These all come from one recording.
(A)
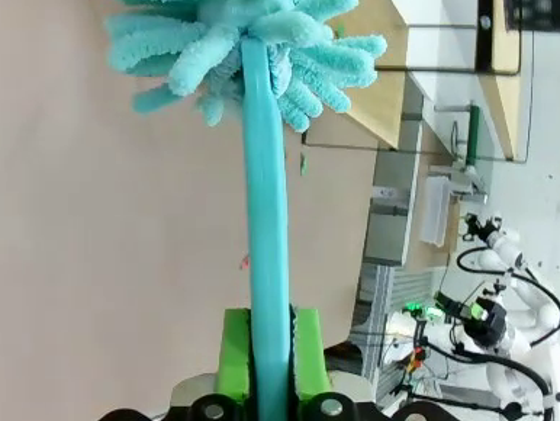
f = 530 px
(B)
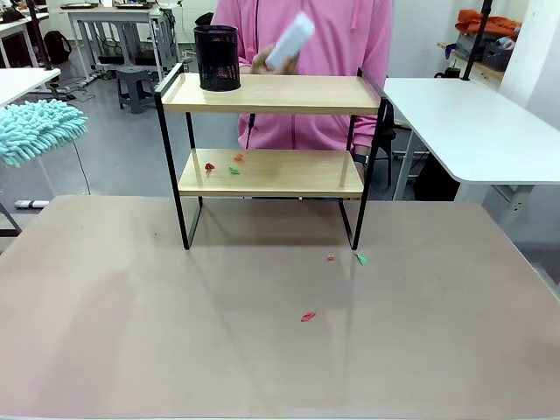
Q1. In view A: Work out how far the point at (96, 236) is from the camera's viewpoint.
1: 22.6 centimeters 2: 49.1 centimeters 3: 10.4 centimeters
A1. 2: 49.1 centimeters

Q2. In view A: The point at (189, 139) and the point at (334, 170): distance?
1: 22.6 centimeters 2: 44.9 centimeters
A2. 2: 44.9 centimeters

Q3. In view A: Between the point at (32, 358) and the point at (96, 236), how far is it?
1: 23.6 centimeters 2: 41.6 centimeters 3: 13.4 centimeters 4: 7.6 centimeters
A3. 3: 13.4 centimeters

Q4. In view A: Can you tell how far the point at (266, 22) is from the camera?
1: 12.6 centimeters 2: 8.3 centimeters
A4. 1: 12.6 centimeters

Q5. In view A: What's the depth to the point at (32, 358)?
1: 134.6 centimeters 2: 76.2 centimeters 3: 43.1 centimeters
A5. 3: 43.1 centimeters

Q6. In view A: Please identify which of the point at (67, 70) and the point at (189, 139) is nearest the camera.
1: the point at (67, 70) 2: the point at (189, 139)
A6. 1: the point at (67, 70)

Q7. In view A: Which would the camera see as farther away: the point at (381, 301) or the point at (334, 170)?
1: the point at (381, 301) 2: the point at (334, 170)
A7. 1: the point at (381, 301)

